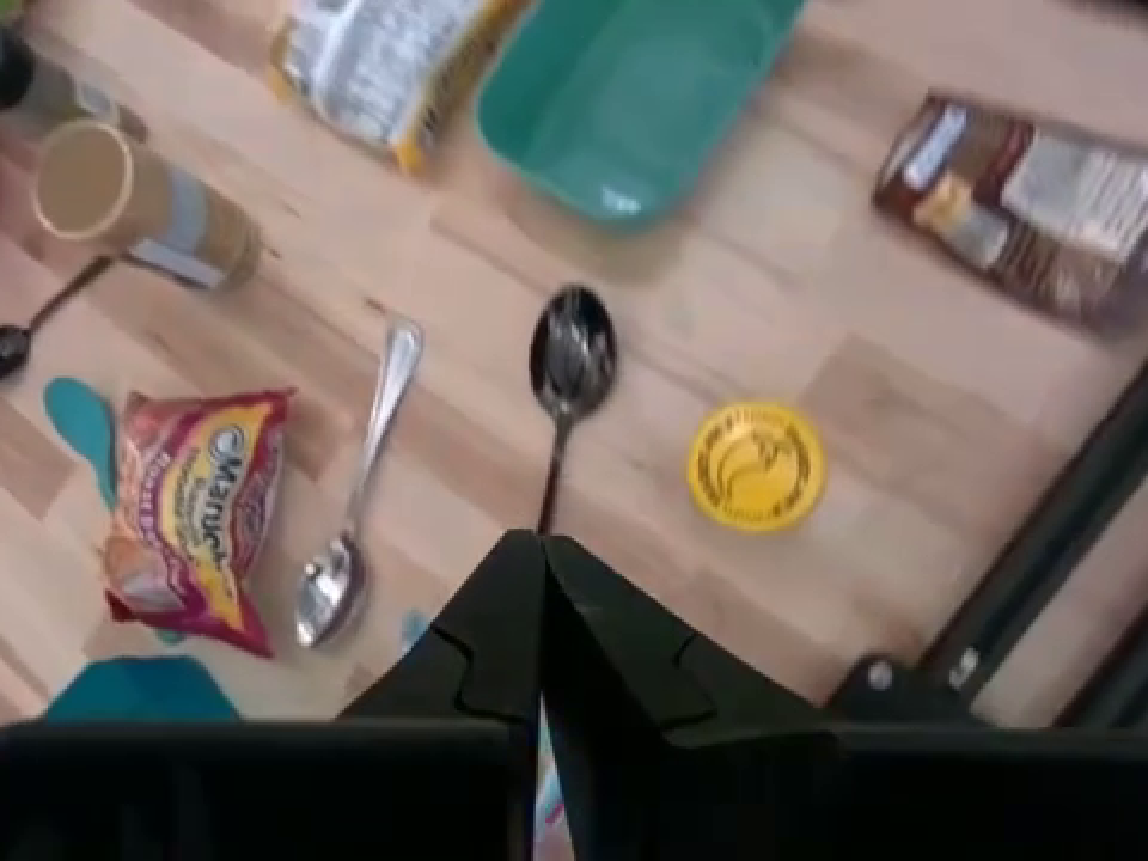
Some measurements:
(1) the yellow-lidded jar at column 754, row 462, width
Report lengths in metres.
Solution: 0.046 m.
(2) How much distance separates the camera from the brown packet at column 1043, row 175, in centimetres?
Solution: 34.0 cm.
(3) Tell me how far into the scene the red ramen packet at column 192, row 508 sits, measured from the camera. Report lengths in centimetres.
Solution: 40.9 cm.
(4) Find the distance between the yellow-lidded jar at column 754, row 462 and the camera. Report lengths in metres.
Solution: 0.277 m.
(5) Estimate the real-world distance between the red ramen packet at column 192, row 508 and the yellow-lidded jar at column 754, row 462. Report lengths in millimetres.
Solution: 283 mm.
